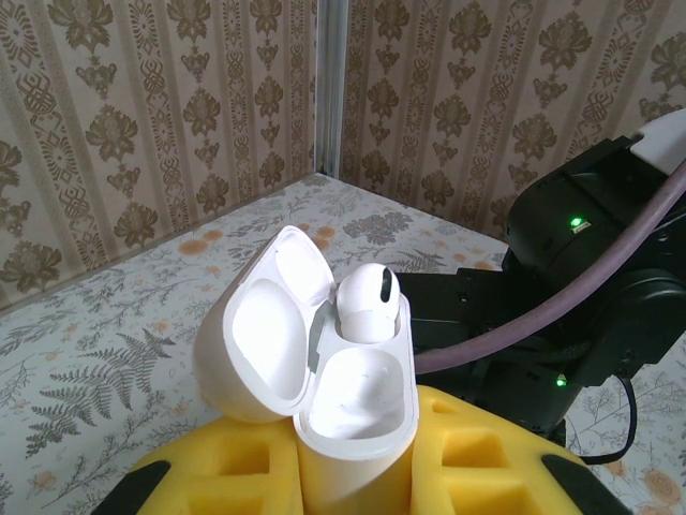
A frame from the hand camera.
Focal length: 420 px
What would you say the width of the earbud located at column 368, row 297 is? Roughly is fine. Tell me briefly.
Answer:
About 14 mm, judging by the image.
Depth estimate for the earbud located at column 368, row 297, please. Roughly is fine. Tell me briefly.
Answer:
Its depth is about 93 mm.
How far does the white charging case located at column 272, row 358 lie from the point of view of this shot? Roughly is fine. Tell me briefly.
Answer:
70 mm, roughly.
